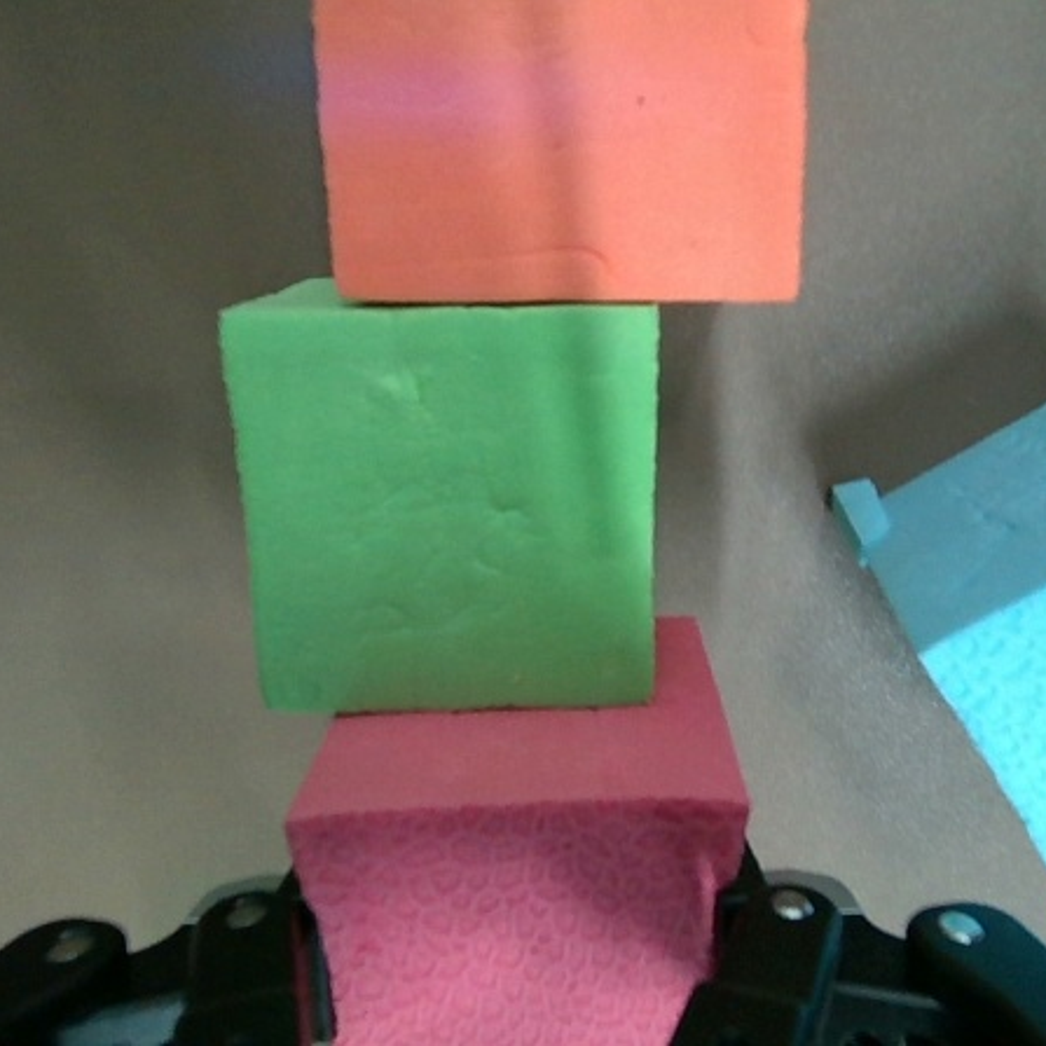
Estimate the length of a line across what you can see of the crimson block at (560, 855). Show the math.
True span ≈ 5.5 cm
Opposite edges: (315, 912), (746, 813)
Span in the image = √((746 − 315)² + (912 − 813)²) = 442 px
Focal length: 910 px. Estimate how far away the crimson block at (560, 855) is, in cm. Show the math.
Distance = focal length × true span / span in the image = 910 × 5.5 / 442 = 11.3 cm
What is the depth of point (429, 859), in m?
0.11
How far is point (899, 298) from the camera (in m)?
0.17
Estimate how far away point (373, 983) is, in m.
0.12
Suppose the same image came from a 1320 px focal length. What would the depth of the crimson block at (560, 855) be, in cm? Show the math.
Distance = focal length × true span / span in the image = 1320 × 5.5 / 442 = 16.4 cm
